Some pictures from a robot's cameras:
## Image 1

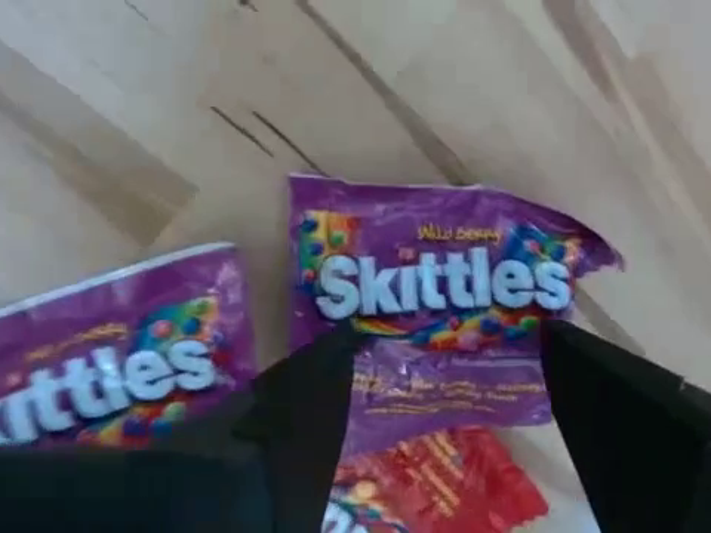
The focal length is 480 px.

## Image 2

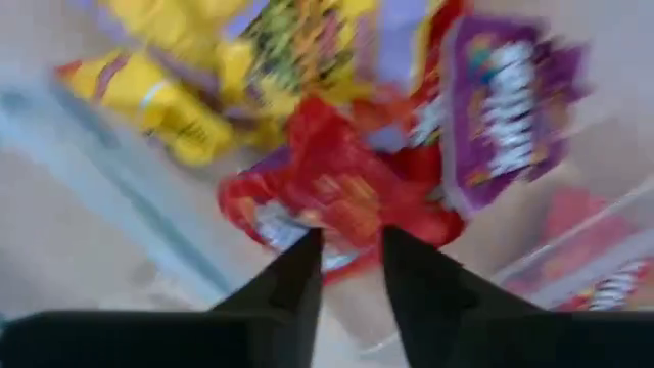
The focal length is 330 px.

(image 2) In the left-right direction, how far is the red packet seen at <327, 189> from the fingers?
Approximately 1 centimeter left.
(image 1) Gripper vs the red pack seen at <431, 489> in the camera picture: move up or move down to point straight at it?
Go down.
